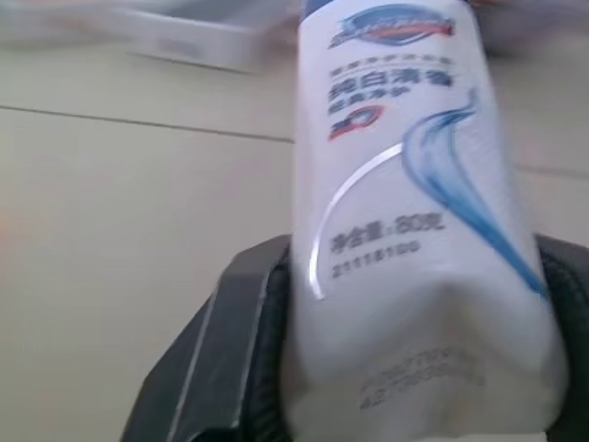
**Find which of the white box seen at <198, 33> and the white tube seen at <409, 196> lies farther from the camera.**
the white box

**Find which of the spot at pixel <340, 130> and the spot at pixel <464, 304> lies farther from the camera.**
the spot at pixel <340, 130>

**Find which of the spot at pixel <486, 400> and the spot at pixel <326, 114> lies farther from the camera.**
the spot at pixel <326, 114>

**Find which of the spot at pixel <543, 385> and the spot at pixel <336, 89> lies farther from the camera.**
the spot at pixel <336, 89>

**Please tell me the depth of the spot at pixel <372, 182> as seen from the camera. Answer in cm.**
7.7 centimetres

